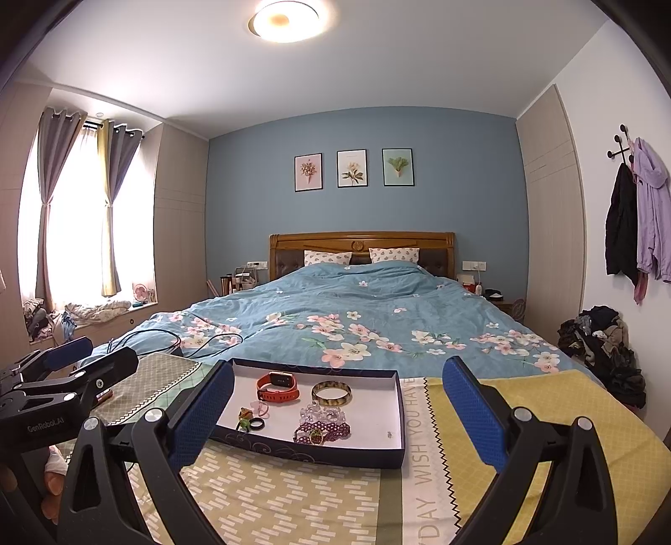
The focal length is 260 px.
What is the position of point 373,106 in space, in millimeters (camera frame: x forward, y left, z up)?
(2171, -384, 1917)

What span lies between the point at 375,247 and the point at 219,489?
7.390ft

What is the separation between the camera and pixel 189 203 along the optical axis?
2461 millimetres

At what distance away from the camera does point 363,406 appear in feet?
1.151

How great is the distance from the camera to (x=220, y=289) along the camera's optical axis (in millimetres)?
2824

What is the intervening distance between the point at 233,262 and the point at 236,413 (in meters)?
2.695

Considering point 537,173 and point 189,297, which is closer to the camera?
point 537,173

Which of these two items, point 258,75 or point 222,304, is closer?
point 222,304

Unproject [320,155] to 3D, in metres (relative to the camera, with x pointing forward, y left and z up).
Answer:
(2.374, 0.167, 1.381)

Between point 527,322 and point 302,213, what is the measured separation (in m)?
2.574

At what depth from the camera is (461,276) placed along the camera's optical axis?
2267 mm

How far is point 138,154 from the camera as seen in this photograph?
1.911 meters

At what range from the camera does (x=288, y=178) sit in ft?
8.141

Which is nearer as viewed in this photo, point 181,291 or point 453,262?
point 453,262

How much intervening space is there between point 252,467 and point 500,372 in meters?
0.609

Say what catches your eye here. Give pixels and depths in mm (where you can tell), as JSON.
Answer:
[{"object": "shallow dark-blue tray", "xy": [394, 419], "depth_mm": 314}, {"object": "gold bangle", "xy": [331, 393]}, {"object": "red smartwatch", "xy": [278, 387]}, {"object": "purple bead bracelet", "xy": [321, 432]}]

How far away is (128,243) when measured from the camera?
1988 mm

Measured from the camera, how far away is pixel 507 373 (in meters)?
0.530
